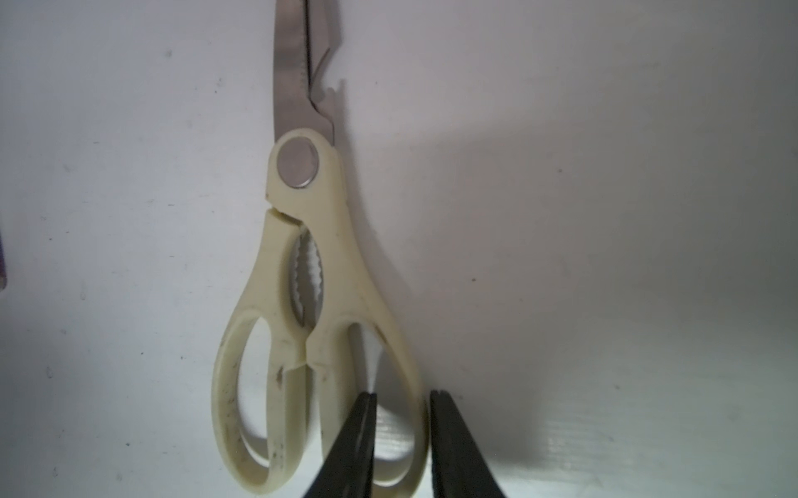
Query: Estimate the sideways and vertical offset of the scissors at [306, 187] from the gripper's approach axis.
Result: Left: 3.0 cm, up: 6.4 cm.
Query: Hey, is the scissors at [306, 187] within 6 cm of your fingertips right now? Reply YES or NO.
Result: NO.
